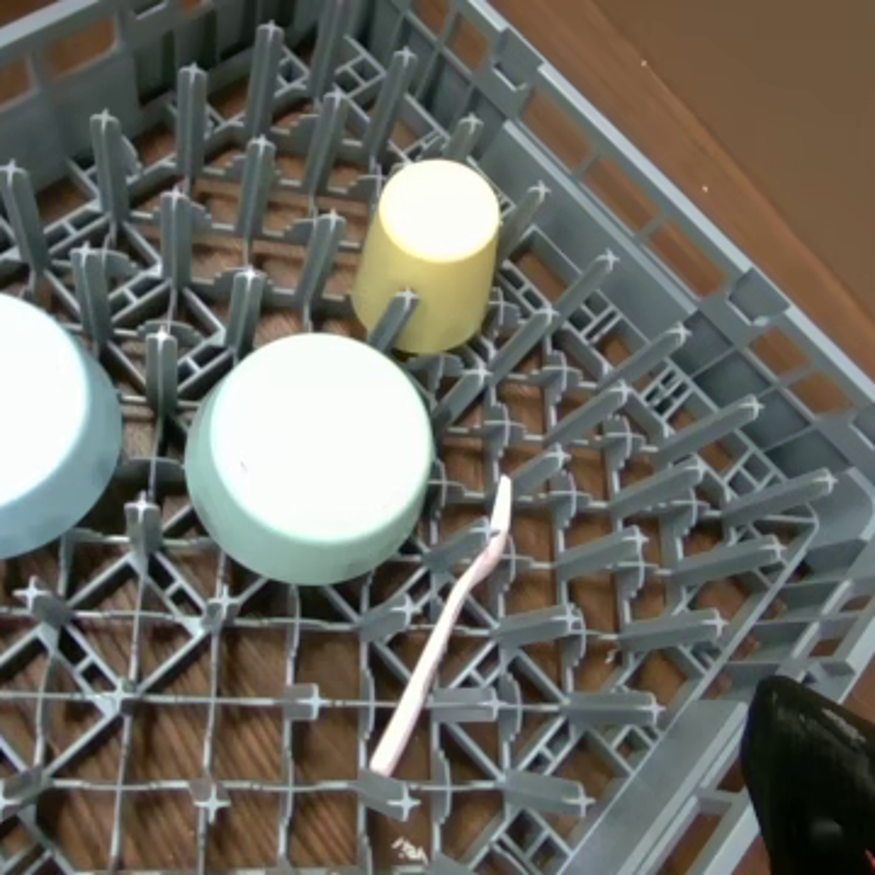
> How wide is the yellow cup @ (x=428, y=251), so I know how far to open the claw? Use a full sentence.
The real-world width of the yellow cup @ (x=428, y=251) is close to 6.4 centimeters.
